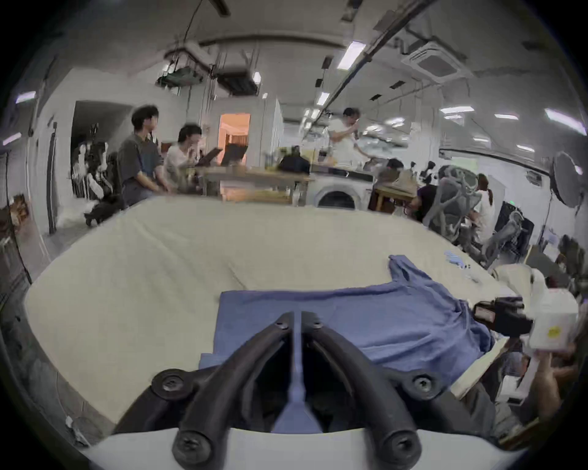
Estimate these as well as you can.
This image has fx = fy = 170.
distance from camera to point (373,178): 139.5 cm.
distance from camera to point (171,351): 19.2 cm.
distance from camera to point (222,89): 434.5 cm.
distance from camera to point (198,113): 423.6 cm.
